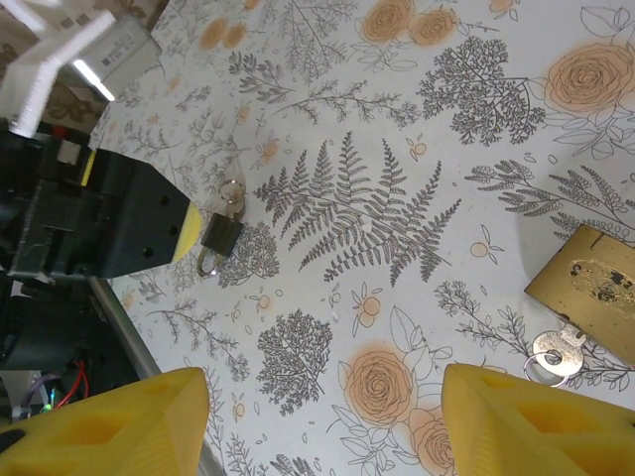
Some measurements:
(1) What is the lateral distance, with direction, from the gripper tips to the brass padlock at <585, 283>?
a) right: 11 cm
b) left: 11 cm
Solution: a
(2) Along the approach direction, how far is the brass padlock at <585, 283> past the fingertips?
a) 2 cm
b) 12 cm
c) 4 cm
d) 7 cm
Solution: d
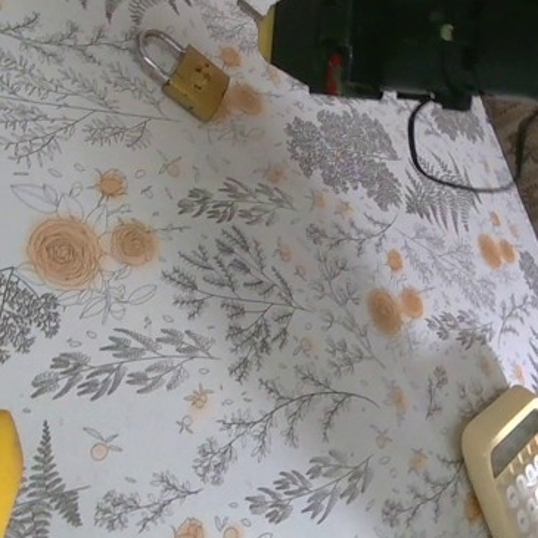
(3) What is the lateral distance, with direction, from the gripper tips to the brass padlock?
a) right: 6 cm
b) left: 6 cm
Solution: b
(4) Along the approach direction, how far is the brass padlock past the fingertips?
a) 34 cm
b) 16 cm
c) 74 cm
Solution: a
